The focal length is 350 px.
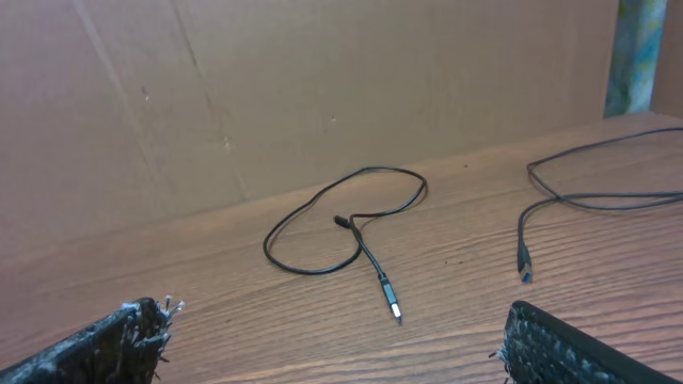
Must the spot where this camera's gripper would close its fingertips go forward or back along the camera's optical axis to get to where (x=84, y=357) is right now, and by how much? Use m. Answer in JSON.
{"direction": "back", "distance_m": 0.030}

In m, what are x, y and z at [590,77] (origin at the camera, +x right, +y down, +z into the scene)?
(0.428, -0.192, 0.582)

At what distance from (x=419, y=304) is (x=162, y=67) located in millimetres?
522

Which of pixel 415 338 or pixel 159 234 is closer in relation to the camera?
pixel 415 338

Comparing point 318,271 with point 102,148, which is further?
point 102,148

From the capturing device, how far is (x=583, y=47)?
0.562 meters

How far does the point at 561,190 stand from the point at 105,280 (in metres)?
0.650

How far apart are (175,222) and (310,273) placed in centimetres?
35.0

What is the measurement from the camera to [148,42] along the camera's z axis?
1.760 feet

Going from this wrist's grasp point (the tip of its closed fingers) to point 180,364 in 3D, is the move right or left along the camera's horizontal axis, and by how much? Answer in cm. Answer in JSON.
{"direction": "left", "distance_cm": 15.2}

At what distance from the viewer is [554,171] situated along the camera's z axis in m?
0.489

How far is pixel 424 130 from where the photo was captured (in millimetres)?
611

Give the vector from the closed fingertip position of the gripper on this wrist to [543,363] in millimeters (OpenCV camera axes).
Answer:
(48, 5, -15)

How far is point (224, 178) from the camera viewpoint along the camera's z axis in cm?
63.4

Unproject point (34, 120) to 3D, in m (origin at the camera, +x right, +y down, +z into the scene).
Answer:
(-0.511, -0.118, 0.577)

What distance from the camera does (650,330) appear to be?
0.843 ft

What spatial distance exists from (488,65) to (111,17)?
0.597 metres

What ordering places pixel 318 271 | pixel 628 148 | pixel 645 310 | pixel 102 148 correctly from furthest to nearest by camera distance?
pixel 102 148
pixel 628 148
pixel 318 271
pixel 645 310

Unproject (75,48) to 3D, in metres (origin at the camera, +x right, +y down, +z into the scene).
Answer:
(-0.411, -0.221, 0.536)

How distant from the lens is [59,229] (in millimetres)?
662

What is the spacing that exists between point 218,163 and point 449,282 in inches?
17.72

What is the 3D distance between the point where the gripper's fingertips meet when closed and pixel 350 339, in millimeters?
240

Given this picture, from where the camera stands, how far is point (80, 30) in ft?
1.724

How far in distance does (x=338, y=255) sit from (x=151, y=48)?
438 mm

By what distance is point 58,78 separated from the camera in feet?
1.810

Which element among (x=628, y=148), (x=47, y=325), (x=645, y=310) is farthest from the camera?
(x=628, y=148)

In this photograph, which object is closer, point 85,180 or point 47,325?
point 47,325
